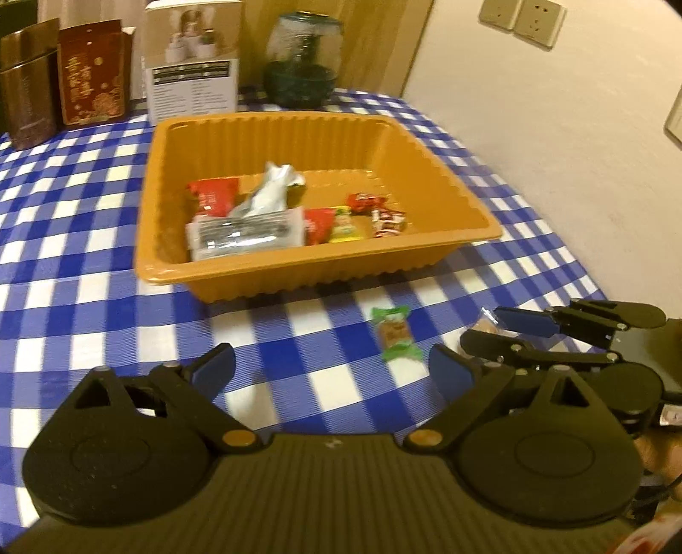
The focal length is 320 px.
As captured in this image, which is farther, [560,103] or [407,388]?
[560,103]

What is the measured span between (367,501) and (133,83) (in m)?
0.621

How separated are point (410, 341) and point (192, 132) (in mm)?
276

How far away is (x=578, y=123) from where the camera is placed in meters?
0.320

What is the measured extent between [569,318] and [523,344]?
5.4cm

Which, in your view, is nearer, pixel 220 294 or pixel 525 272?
pixel 220 294

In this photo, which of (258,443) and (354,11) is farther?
(354,11)

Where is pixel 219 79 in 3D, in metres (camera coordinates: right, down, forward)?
(-0.157, -0.264, 0.365)

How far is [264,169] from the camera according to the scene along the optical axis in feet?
1.077

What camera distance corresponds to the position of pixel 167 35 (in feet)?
0.933

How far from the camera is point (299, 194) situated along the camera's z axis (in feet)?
1.042

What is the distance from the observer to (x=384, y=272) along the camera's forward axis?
0.269 meters

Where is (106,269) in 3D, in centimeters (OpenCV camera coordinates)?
(-18.3, 0.1, 21.1)

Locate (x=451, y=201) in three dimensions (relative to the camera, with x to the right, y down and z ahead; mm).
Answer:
(112, -64, 282)

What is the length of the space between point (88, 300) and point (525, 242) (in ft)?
1.558

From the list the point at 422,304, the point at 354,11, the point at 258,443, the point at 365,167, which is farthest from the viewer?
the point at 354,11

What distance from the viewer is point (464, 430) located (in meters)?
0.061

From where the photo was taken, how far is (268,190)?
27.0 cm

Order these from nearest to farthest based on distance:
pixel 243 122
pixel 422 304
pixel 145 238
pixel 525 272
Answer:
pixel 145 238
pixel 422 304
pixel 243 122
pixel 525 272

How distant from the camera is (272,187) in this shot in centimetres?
27.4

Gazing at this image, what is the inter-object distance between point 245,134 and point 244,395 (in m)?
0.249

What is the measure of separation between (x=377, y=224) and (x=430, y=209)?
6.1 cm

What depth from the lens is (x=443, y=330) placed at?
24.2 centimetres
